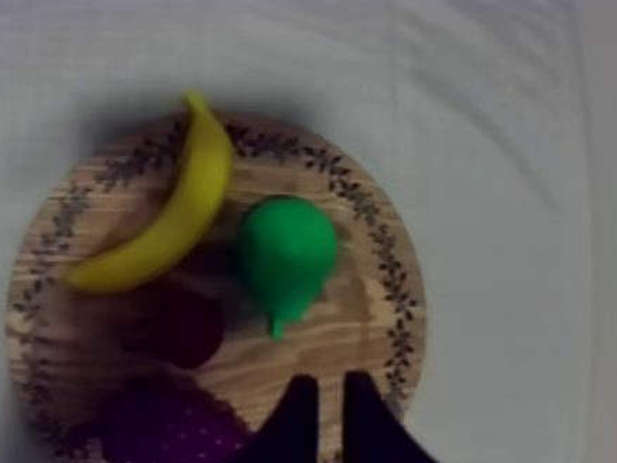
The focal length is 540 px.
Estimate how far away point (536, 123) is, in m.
0.47
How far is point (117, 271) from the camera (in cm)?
31.1
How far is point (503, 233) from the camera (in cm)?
45.7
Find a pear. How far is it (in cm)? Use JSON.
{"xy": [286, 254], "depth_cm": 33.6}
